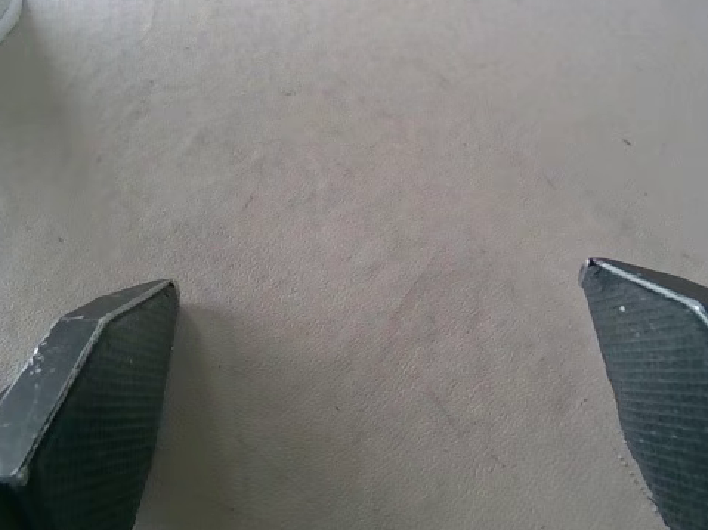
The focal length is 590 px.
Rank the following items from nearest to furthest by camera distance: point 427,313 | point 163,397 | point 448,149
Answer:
point 163,397 → point 427,313 → point 448,149

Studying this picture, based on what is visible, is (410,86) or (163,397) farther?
(410,86)

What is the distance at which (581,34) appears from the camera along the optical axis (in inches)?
6.58

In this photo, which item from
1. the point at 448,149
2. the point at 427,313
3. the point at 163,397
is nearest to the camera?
the point at 163,397

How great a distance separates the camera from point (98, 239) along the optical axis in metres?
0.108

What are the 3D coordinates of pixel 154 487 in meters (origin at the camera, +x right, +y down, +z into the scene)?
(-0.030, 0.034, 0.086)

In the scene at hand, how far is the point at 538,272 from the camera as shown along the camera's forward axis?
116 millimetres

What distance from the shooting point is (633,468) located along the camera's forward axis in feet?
0.314

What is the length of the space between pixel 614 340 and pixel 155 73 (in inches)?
4.42

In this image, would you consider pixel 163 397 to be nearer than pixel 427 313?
Yes

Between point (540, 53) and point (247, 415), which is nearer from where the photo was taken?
point (247, 415)

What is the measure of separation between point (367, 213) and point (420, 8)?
0.078m

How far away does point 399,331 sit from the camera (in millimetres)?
106

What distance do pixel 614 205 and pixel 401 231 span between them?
0.049 m

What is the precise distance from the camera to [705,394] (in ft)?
0.234

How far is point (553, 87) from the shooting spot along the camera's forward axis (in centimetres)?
15.1

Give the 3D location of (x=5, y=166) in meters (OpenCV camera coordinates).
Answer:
(-0.070, -0.020, 0.114)

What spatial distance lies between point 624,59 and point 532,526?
0.129m

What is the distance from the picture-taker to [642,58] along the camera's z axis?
16.4cm

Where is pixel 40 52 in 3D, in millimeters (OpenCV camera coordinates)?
(-74, -51, 134)

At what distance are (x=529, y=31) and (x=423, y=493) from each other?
0.131 meters

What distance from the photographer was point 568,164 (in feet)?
0.442
